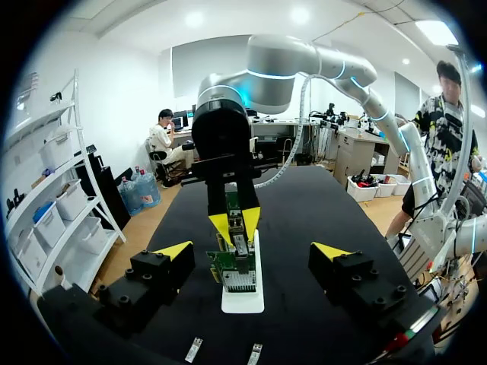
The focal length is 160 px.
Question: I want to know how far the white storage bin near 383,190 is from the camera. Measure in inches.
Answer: 62.8 inches

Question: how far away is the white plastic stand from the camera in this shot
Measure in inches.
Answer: 9.6 inches

